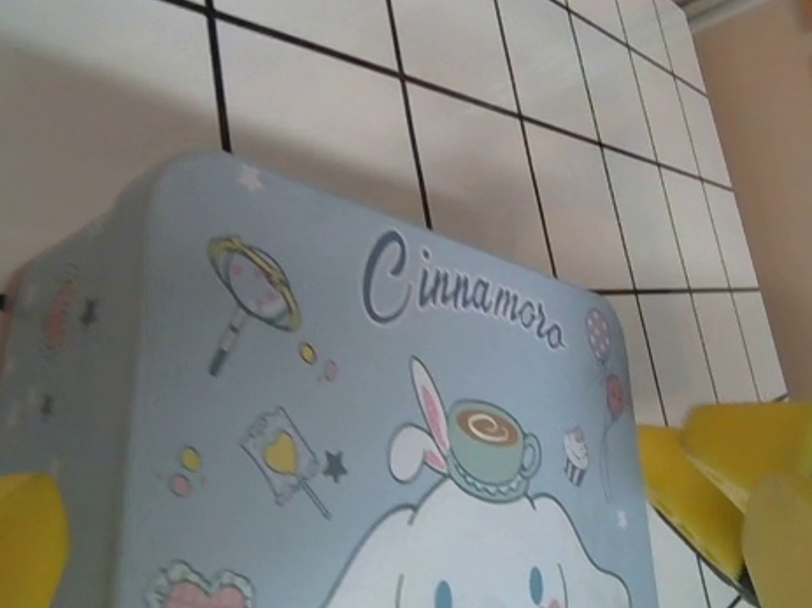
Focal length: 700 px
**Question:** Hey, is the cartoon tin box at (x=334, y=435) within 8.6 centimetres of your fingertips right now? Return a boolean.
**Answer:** true

